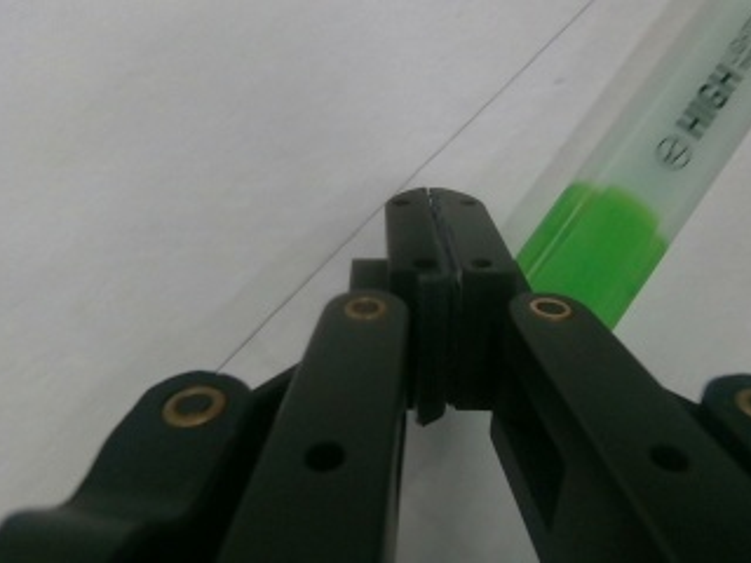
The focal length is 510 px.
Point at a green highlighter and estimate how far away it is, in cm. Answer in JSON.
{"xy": [613, 221], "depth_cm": 11.3}
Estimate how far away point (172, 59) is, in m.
0.120
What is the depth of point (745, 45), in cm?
12.7
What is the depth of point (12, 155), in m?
0.112
